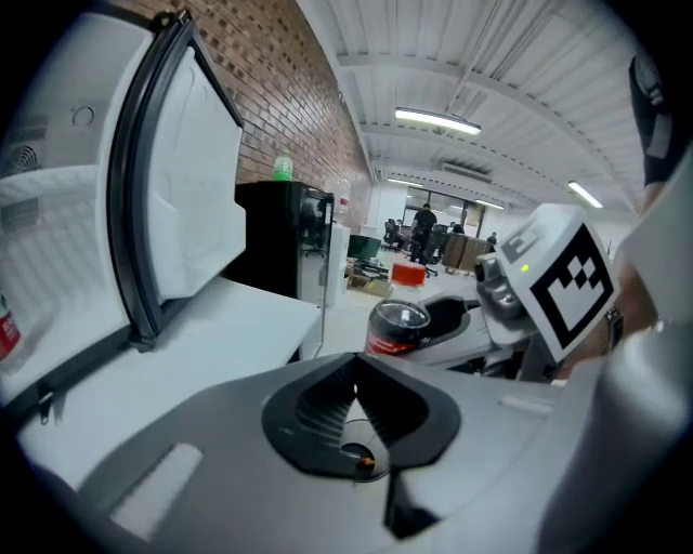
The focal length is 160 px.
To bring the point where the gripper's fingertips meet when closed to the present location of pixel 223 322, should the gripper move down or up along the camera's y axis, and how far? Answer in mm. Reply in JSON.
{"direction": "down", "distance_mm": 34}

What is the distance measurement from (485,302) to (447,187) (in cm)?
546.0

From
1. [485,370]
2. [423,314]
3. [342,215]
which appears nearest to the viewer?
[485,370]

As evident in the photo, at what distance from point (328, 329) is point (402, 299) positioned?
52.07 inches

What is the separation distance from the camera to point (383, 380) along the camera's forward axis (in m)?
0.079

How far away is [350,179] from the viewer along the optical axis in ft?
8.288

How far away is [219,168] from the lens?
0.954ft

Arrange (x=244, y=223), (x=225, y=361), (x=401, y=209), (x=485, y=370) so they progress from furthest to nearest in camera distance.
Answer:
1. (x=401, y=209)
2. (x=244, y=223)
3. (x=225, y=361)
4. (x=485, y=370)

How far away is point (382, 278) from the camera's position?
2028mm

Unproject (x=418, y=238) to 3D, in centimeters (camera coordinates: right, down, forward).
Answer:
(141.8, -73.1, 318.4)

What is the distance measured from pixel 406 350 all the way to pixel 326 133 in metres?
1.903

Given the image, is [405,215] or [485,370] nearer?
[485,370]

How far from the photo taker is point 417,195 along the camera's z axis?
4305mm

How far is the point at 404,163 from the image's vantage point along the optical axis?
3627 millimetres

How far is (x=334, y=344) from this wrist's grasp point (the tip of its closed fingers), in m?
1.208

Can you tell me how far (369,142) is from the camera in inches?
120.20

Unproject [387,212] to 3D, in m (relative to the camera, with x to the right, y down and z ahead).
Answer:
(1.106, -1.814, 4.591)

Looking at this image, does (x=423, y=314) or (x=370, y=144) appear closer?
(x=423, y=314)

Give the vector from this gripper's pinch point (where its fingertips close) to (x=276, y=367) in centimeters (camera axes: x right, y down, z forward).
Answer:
(-10.6, 7.2, 8.2)

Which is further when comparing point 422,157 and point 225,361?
point 422,157

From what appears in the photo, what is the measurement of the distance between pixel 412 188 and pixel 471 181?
164.7cm

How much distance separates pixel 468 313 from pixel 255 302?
36.7 centimetres

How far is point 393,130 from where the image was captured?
95.81 inches

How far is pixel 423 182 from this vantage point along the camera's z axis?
13.698ft

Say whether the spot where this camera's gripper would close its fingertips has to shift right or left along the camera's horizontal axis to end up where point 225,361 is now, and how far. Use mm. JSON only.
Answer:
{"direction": "left", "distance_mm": 176}

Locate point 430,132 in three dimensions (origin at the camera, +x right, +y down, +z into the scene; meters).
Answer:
(1.506, -2.644, 2.297)

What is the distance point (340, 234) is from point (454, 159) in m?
3.652
